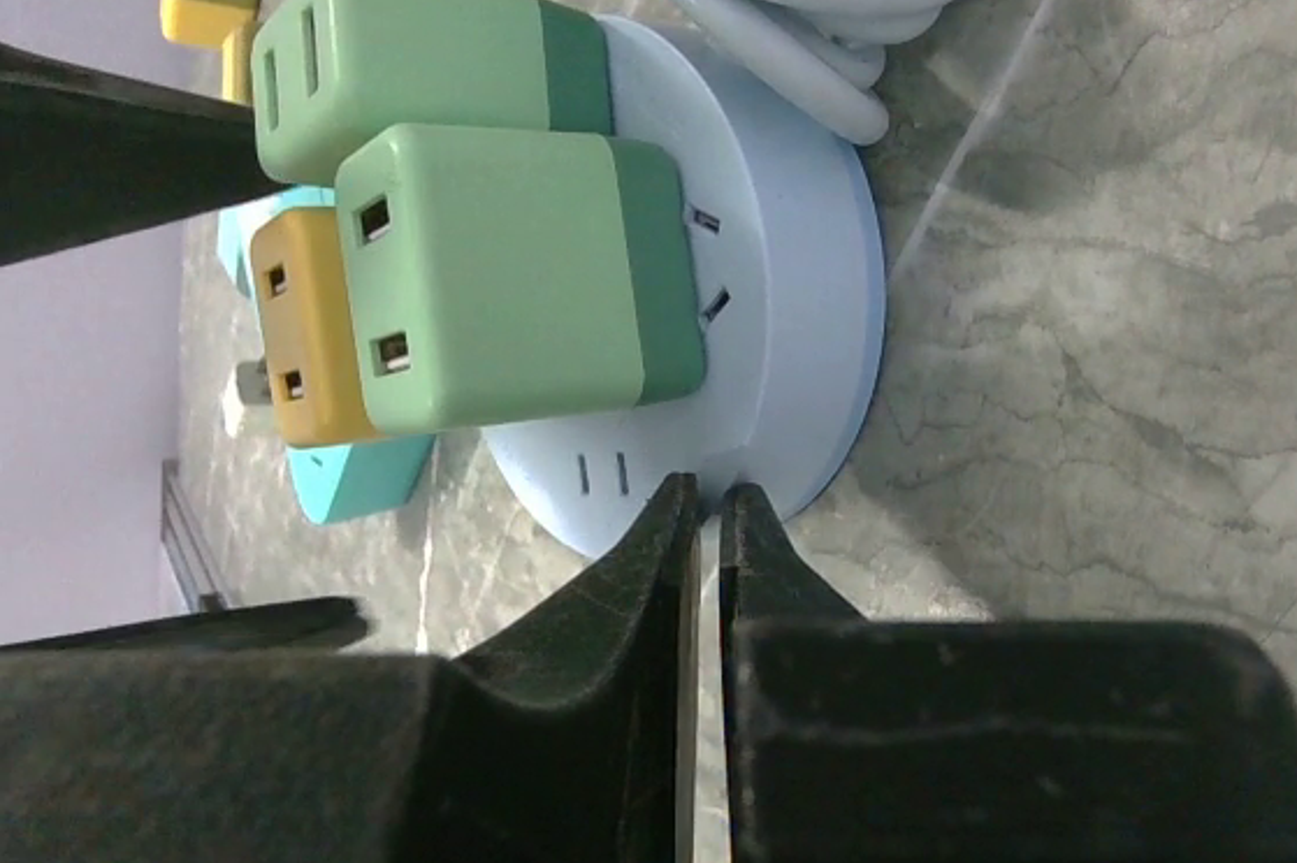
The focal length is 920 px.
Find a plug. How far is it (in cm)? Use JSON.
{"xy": [374, 47], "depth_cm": 12.6}
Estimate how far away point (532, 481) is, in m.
0.188
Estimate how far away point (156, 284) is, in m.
0.681
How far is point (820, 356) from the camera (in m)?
0.142
